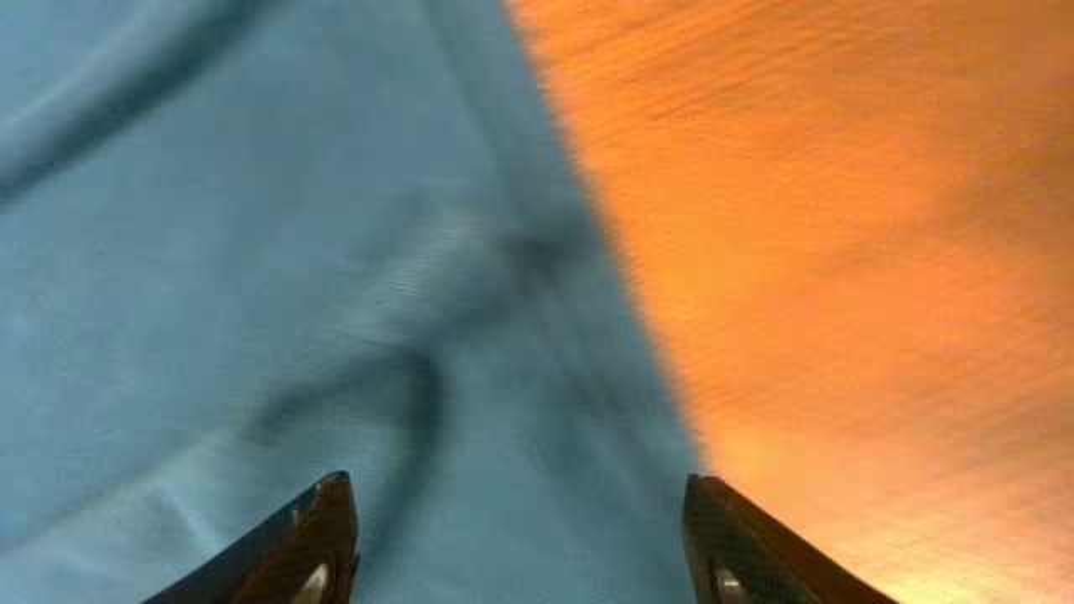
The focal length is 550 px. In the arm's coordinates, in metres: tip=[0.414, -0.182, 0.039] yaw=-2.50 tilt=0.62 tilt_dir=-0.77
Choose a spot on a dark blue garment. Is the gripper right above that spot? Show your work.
Dark blue garment: pixel (311, 296)
Spot straight below the gripper: (552, 467)
Offset right in the image ~ -0.071 m
Offset up in the image ~ 0.045 m
Image right, in the arm's axes = (cos(yaw), sin(yaw)) = (cos(-2.50), sin(-2.50)) = (-0.801, -0.598)
Image up, in the arm's axes = (-sin(yaw), cos(yaw)) = (0.598, -0.801)
Move = offset right * image right + offset up * image up = -0.071 * (-0.801, -0.598) + 0.045 * (0.598, -0.801) = (0.084, 0.006) m
Target = tip + move = (0.414, -0.182) + (0.084, 0.006) = (0.498, -0.176) m
Distance to move = sqrt(0.084**2 + 0.006**2) = 0.084 m
Lined up (within 0.02 m)? 0.084 >= 0.02, so no
